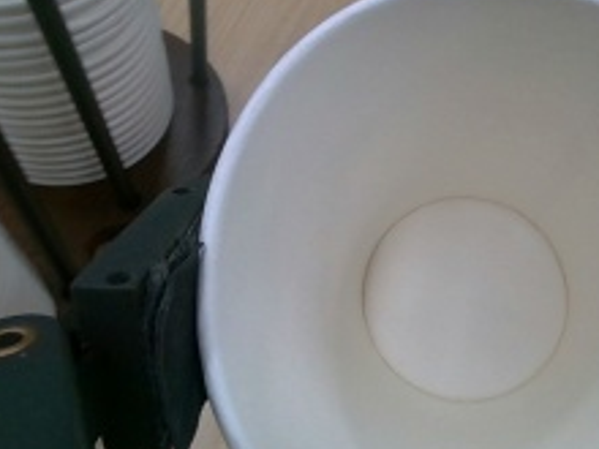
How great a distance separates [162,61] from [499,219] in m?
0.158

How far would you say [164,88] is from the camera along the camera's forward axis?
0.238 meters

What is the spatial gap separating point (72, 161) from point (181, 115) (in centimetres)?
5.0

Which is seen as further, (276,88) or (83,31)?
(83,31)

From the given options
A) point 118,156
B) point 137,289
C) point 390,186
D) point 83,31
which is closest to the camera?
point 137,289

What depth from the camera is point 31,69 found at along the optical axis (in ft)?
0.594

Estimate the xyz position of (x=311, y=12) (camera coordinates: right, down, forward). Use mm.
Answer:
(7, -110, 305)

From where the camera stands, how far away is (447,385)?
11.4 centimetres

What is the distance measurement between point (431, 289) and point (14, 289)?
0.117 metres

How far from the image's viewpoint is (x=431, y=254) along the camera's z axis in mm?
119

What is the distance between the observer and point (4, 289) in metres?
0.167

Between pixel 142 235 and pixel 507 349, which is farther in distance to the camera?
pixel 507 349

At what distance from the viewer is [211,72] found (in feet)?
0.876

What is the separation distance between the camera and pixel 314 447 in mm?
83

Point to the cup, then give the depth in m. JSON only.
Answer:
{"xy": [480, 270], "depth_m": 0.115}

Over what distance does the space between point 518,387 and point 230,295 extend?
5.9 cm

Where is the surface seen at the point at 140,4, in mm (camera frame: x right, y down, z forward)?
(-50, -71, 195)

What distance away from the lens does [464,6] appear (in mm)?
79
